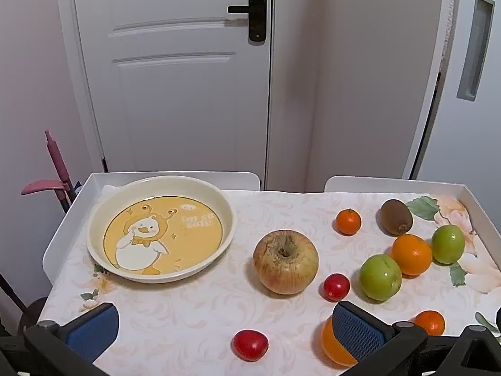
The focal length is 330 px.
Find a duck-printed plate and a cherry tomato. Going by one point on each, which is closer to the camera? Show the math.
Duck-printed plate: at (96, 213), depth ≈ 43.4 cm
Cherry tomato: at (250, 345), depth ≈ 30.7 cm
Compare the depths: 30.7 < 43.4
Closer: cherry tomato
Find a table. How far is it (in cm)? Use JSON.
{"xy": [491, 233], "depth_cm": 40.1}
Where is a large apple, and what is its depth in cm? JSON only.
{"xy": [286, 262], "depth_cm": 34.1}
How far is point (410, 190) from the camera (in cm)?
49.4
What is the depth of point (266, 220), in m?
0.47
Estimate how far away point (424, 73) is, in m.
0.44
